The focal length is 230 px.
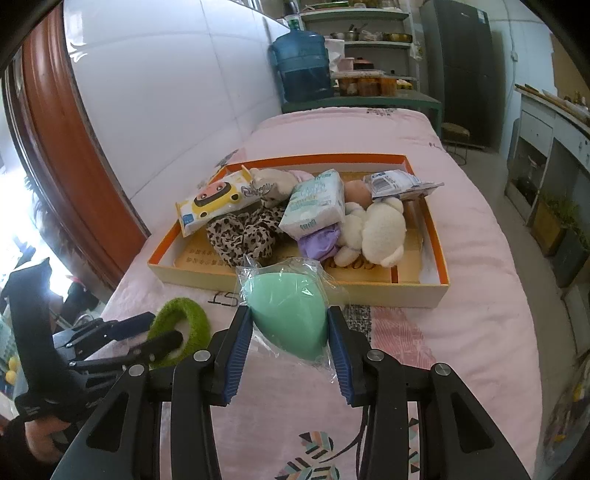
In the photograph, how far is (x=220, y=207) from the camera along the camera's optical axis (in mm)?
254

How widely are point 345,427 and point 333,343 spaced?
82 millimetres

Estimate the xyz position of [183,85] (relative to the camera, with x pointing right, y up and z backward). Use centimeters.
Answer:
(-24.5, 37.9, -37.0)

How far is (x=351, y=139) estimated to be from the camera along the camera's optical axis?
0.442 meters

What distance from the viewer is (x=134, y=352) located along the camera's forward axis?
0.449 feet

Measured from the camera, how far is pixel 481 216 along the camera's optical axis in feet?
0.728

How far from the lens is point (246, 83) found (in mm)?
639

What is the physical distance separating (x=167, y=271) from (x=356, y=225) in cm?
19.7

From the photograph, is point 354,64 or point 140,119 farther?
point 354,64

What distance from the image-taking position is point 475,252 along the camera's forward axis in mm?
187

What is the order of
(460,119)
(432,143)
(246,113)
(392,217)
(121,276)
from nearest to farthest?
(392,217)
(121,276)
(432,143)
(246,113)
(460,119)

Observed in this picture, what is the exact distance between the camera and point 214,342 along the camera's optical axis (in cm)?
8.8

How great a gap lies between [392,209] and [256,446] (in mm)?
220

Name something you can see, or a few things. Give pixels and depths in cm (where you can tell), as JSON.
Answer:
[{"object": "blue water jug", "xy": [302, 67]}, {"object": "white wall", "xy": [166, 92], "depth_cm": 33.1}, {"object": "leopard-print cloth", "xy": [243, 233], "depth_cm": 22.5}, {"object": "box", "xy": [369, 292], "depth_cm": 16.5}, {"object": "white plush bear", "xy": [380, 233], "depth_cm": 18.2}, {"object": "dark fridge", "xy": [457, 67]}]

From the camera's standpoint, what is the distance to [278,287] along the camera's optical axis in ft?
0.377

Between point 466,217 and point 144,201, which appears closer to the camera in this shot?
point 466,217

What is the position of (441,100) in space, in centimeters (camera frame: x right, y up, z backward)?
(130.8, 131.6, -131.9)

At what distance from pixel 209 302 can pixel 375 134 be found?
0.487 m
